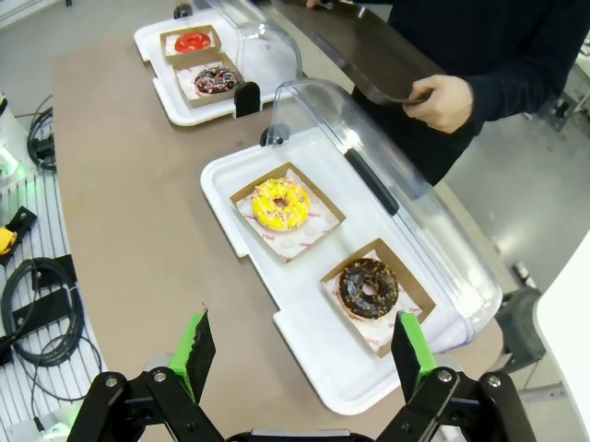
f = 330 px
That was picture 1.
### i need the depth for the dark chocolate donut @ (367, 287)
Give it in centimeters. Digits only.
48.3

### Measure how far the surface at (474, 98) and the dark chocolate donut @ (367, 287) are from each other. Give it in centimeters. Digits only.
32.7

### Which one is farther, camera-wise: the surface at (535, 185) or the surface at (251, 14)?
surface at (535, 185)

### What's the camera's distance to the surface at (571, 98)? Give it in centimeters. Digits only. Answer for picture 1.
228.8

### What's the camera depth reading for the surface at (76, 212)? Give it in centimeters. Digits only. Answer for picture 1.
49.9

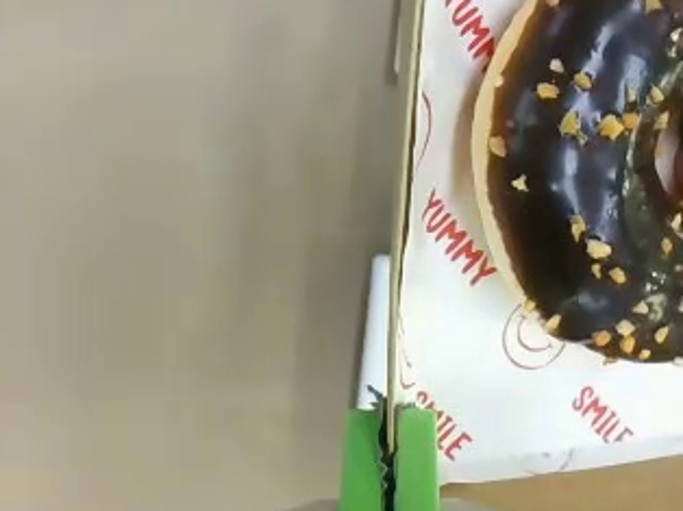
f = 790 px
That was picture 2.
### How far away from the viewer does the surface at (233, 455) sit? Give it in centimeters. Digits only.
44.8

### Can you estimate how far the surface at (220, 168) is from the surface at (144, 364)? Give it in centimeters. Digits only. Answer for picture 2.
11.7

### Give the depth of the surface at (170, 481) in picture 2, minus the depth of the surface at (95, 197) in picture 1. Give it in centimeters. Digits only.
-7.6

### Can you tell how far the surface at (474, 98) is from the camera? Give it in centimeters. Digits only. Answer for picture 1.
41.7

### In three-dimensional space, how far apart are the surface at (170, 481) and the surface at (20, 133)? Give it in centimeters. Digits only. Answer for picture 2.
21.5

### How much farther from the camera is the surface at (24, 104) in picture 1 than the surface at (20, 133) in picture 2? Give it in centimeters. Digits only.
113.3

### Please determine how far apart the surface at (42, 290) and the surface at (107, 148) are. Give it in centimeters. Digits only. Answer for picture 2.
8.6

